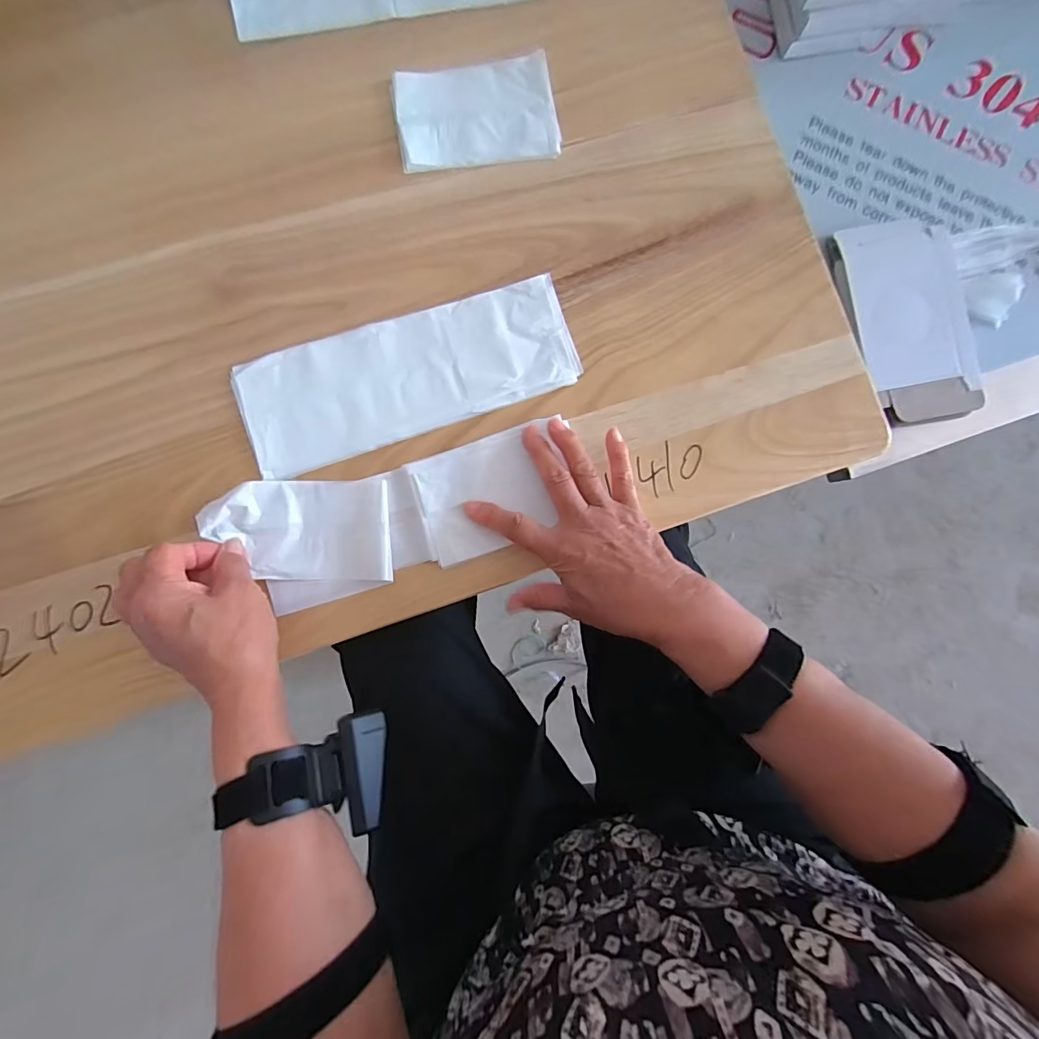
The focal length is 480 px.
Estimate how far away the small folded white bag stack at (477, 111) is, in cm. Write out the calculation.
Edges: (396, 126), (554, 103)
Physical span ≈ 12.9 cm
Apparent span = sqrt((554 - 396)^2 + (126 - 103)^2) = 160 px
Distance from the camera = focal length * physical span / apparent span = 480 * 12.9 / 160 = 38.7 cm
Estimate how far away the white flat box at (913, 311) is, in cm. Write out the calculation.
Edges: (879, 224), (939, 421)
Physical span ≈ 19.0 cm
Apparent span = sqrt((939 - 879)^2 + (421 - 224)^2) = 206 px
Distance from the camera = focal length * physical span / apparent span = 480 * 19.0 / 206 = 44.3 cm
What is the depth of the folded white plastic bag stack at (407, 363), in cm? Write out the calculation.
Edges: (244, 428), (565, 321)
Physical span ≈ 26.2 cm
Apparent span = sqrt((565 - 244)^2 + (428 - 321)^2) = 338 px
Distance from the camera = focal length * physical span / apparent span = 480 * 26.2 / 338 = 37.2 cm
